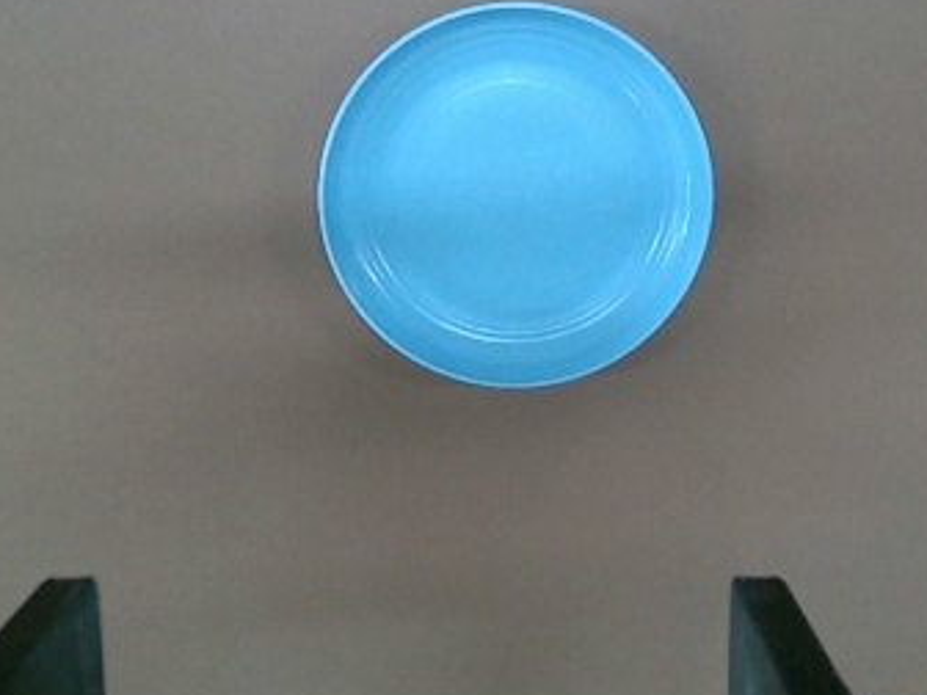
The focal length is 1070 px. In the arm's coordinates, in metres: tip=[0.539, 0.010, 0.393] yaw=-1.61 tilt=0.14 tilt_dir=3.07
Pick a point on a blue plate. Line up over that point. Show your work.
Blue plate: pixel (517, 158)
Spot straight below the gripper: (467, 145)
Offset right in the picture ~ 0.025 m
Offset up in the picture ~ -0.008 m
Picture right, in the arm's axes = (cos(yaw), sin(yaw)) = (cos(-1.61), sin(-1.61)) = (-0.039, -0.999)
Picture up, in the arm's axes = (-sin(yaw), cos(yaw)) = (0.999, -0.039)
Move = offset right * picture right + offset up * picture up = 0.025 * (-0.039, -0.999) + (-0.008) * (0.999, -0.039) = (-0.009, -0.025) m
Target = tip + move = (0.539, 0.010) + (-0.009, -0.025) = (0.530, -0.015) m
Length of the move = sqrt((-0.009)**2 + (-0.025)**2) = 0.027 m
Lined up before moving (within 0.02 m)? 0.027 >= 0.02, so no
